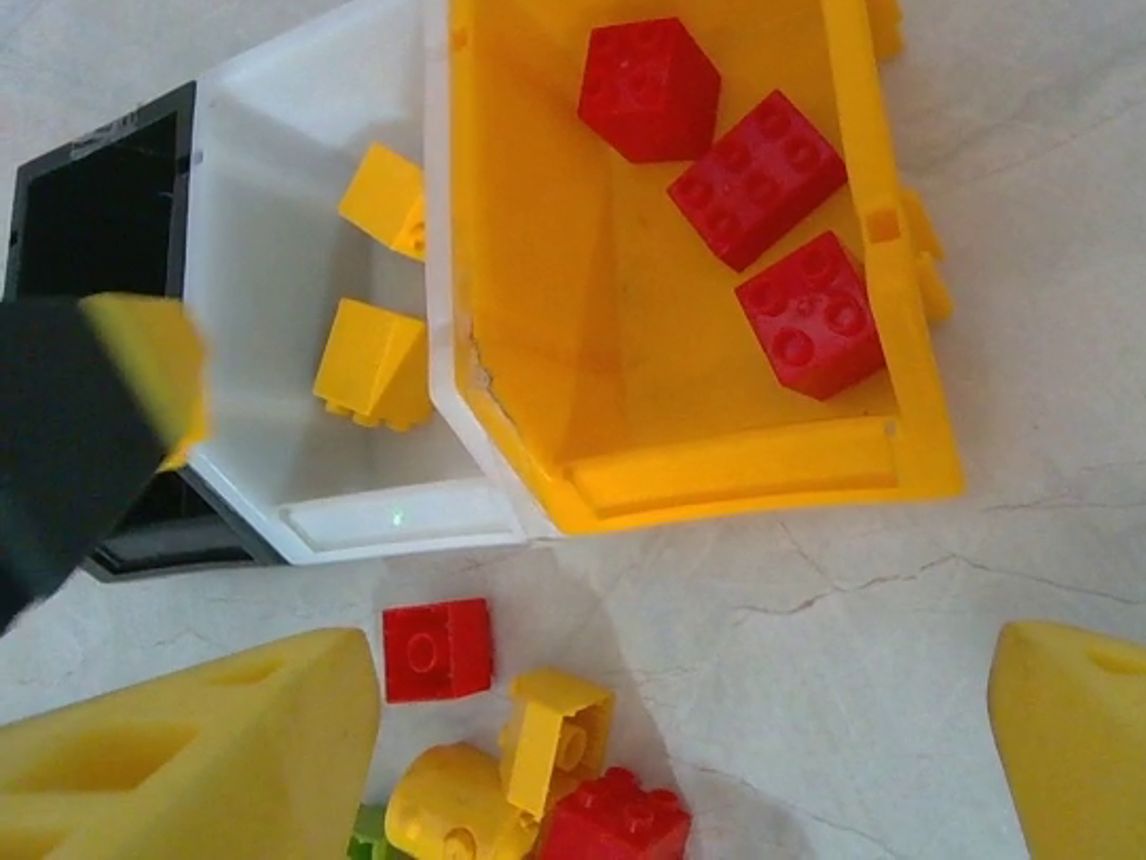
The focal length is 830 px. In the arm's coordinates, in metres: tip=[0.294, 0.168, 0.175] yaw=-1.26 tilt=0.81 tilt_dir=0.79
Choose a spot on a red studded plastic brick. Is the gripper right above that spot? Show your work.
Red studded plastic brick: at (772, 167)
Where the gripper would land: (932, 601)
Error right in the picture ≈ -0.033 m
Error up in the picture ≈ 0.130 m
Picture right, in the arm's axes = (cos(yaw), sin(yaw)) = (cos(-1.26), sin(-1.26)) = (0.306, -0.952)
Picture up, in the arm's axes = (-sin(yaw), cos(yaw)) = (0.952, 0.306)
Move = error right × picture right + error up × picture up = -0.033 × (0.306, -0.952) + 0.130 × (0.952, 0.306) = (0.114, 0.071) m
New position = tip + move = (0.294, 0.168) + (0.114, 0.071) = (0.408, 0.239) m
Distance to move = √(0.114² + 0.071²) = 0.134 m
Lined up (within 0.02 m)? 0.134 ≥ 0.02, so no
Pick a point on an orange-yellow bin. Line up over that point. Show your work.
Orange-yellow bin: at (614, 368)
Where the gripper would land: (932, 601)
Error right in the picture ≈ -0.098 m
Error up in the picture ≈ 0.077 m
Picture right, in the arm's axes = (cos(yaw), sin(yaw)) = (cos(-1.26), sin(-1.26)) = (0.306, -0.952)
Picture up, in the arm's axes = (-sin(yaw), cos(yaw)) = (0.952, 0.306)
Move = error right × picture right + error up × picture up = -0.098 × (0.306, -0.952) + 0.077 × (0.952, 0.306) = (0.043, 0.117) m
New position = tip + move = (0.294, 0.168) + (0.043, 0.117) = (0.337, 0.285) m
Distance to move = √(0.043² + 0.117²) = 0.125 m
Already lined up (within 0.02 m)? 0.125 ≥ 0.02, so no
